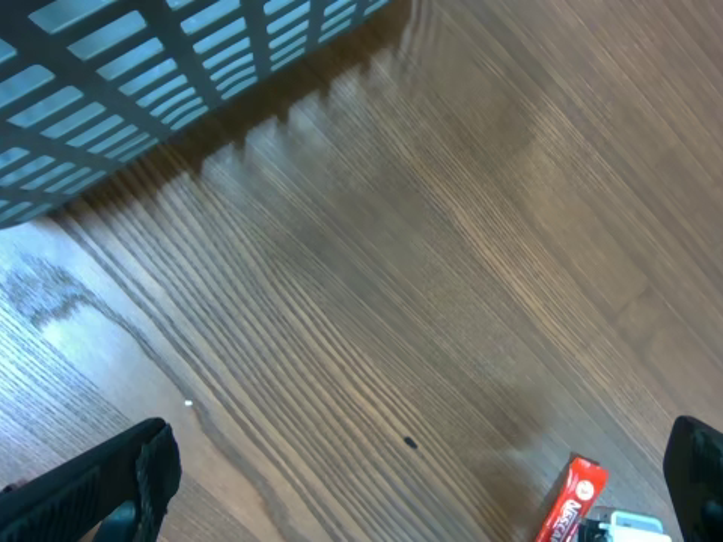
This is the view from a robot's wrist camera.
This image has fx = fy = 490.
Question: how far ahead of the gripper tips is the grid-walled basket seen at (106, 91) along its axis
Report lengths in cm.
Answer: I'd say 14 cm.

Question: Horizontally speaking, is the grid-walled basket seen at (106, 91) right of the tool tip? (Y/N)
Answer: N

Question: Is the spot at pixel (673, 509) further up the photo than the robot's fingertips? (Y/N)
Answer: N.

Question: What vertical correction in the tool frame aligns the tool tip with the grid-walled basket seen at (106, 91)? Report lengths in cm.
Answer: Move 5 cm up.

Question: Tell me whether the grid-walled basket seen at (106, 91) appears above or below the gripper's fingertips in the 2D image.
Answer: In the 2D image, the grid-walled basket seen at (106, 91) is above the gripper's fingertips.

